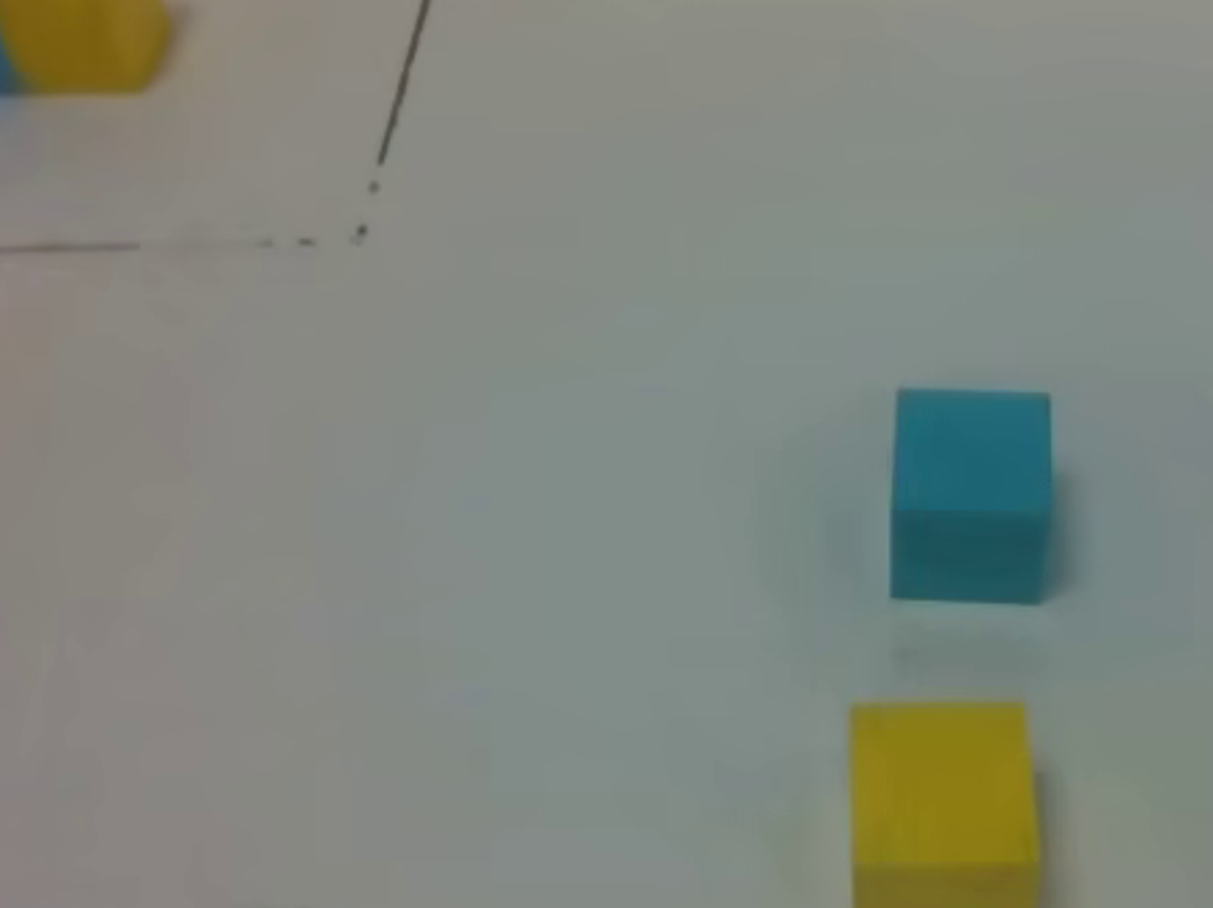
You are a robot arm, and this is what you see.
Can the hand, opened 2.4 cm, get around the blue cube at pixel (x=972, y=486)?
no
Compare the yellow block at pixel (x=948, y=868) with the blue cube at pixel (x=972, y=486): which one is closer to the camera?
yellow block
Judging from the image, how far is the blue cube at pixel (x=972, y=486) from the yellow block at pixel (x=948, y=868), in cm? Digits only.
10.2
